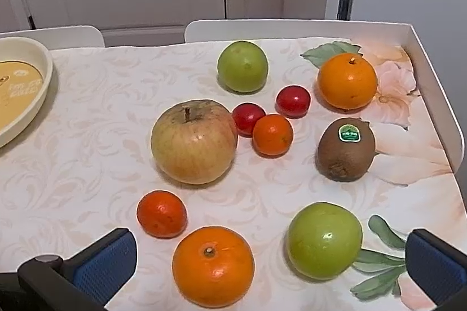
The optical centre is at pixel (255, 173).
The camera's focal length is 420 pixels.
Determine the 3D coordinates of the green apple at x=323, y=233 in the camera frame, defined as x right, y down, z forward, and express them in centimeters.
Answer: (3.9, 6.8, 28.3)
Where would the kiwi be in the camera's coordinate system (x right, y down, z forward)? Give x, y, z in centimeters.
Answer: (6.6, 1.5, 34.8)
